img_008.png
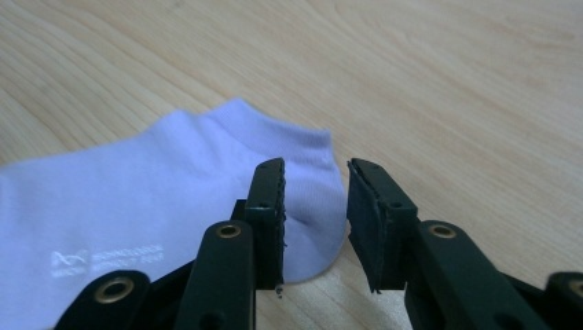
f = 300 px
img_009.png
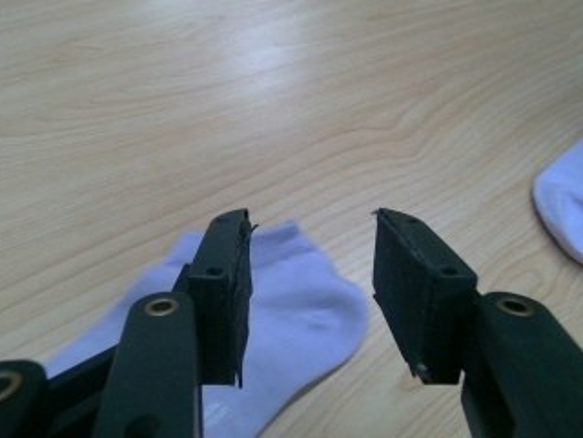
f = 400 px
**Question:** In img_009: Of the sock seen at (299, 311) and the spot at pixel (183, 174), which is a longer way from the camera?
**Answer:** spot at pixel (183, 174)

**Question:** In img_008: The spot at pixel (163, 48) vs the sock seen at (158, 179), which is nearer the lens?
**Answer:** sock seen at (158, 179)

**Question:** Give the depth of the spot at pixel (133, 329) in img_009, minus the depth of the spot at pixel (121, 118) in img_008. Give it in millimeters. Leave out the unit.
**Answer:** -100

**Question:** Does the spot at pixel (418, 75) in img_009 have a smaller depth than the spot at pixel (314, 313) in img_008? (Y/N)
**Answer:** N

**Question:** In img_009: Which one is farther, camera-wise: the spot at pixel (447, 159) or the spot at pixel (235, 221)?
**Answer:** spot at pixel (447, 159)

